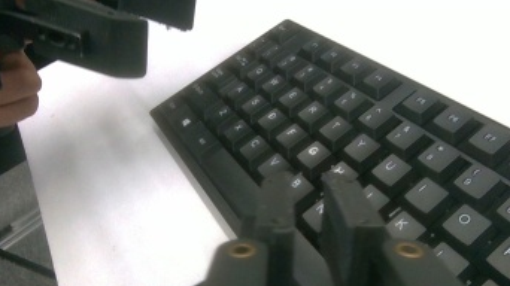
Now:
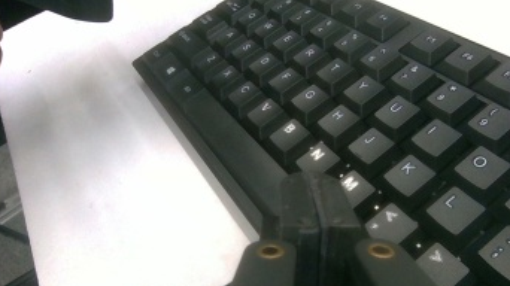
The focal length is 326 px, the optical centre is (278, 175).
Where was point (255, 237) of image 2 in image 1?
hidden
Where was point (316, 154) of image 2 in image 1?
[320, 208]
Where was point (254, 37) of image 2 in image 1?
[262, 93]
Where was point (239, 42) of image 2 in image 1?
[248, 97]
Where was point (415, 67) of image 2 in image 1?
[407, 127]
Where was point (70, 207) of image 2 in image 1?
[94, 250]
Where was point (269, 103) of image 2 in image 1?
[277, 158]
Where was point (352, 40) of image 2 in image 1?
[351, 99]
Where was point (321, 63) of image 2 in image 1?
[323, 120]
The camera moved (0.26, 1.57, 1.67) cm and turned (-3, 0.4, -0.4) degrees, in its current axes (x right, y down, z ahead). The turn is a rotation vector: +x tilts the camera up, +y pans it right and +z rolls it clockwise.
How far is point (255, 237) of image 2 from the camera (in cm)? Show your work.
In image 1: hidden, so can't triangulate
Depth by eye ~ 13.7 cm
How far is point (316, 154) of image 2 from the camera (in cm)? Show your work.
In image 1: (320, 208)
Lens distortion: small
Corrected for the turn = (320, 208) rotated by (3, -0.4, 0.4) degrees = (317, 191)
Disparity in y = 191 - 154 = 37 px
Pixels from centre = 191 - 175 = 16 px
Depth = (focal length * move down - pixels from centre * move ahead) / disparity = (326 * 1.57 - 16 * 1.67) / 37 = (511.82 - 26.72) / 37 = 485.1 / 37 = 13.1 cm
